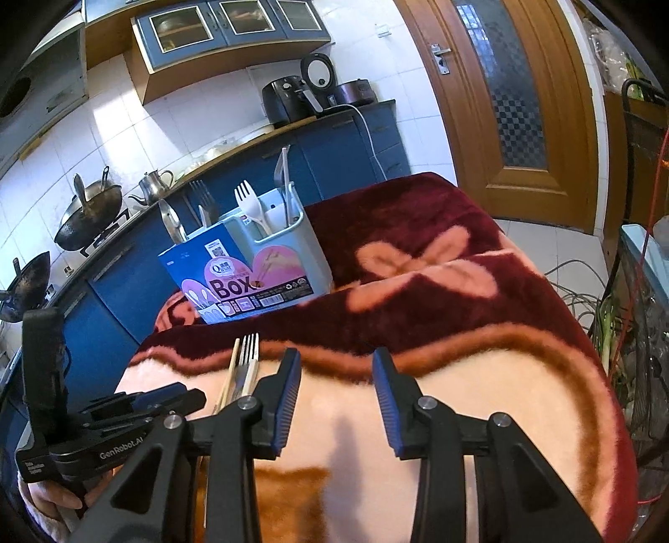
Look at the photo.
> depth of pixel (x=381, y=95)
About 45.9 inches from the camera.
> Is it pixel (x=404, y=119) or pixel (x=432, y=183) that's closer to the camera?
Pixel (x=432, y=183), by the look of it.
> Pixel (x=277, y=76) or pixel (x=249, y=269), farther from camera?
I'd go with pixel (x=277, y=76).
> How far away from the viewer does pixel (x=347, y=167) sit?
It's 41.1 inches away.
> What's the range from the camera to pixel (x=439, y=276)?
Looks like 8.8 inches.
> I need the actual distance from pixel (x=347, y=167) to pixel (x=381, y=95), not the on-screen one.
It comes to 25.5 inches.
